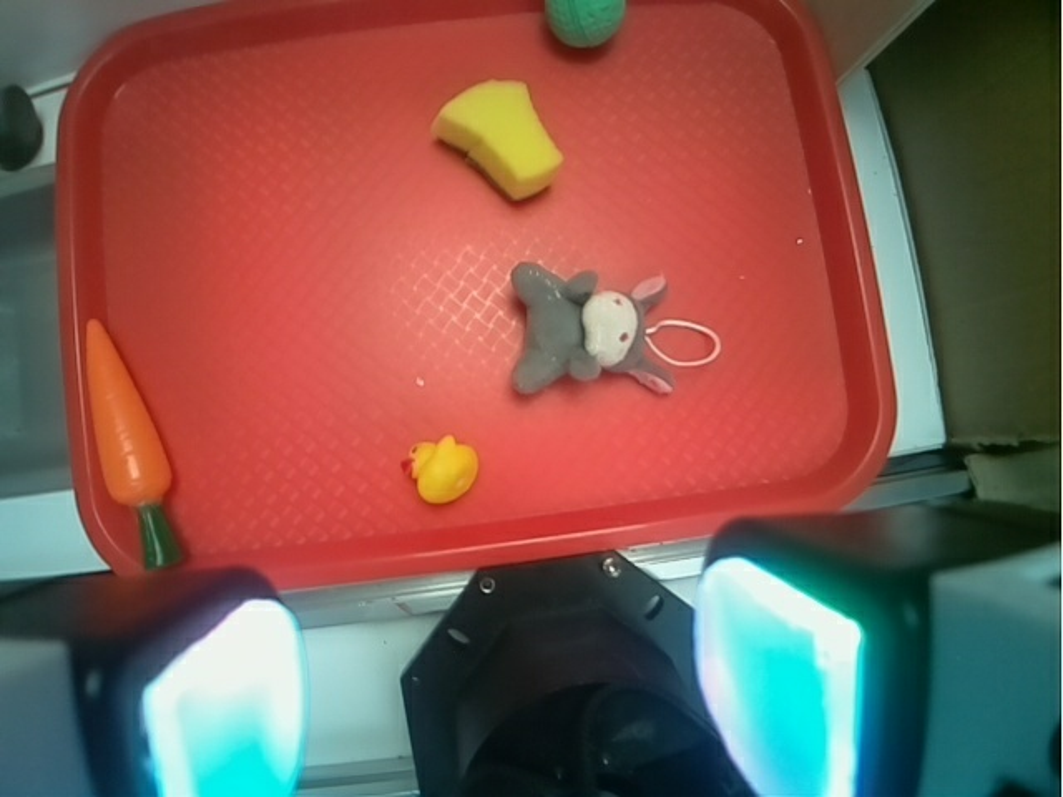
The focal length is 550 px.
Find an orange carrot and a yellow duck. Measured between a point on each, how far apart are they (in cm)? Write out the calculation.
Orange carrot: pixel (127, 435), depth ≈ 25.1 cm
Yellow duck: pixel (444, 469), depth ≈ 25.1 cm
Difference in the image plane ≈ 15.3 cm
Depth difference = 25.1 − 25.1 = 0.0 cm
Straight-line distance = √(difference in the image plane² + depth difference²) = √(15.3² + 0.0²) = 15.3 cm
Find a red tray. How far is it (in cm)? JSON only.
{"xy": [839, 249], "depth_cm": 27.7}
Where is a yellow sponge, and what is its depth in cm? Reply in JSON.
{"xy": [497, 136], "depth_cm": 25.4}
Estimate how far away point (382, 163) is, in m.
0.281
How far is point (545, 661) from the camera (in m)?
0.209
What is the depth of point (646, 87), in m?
0.287
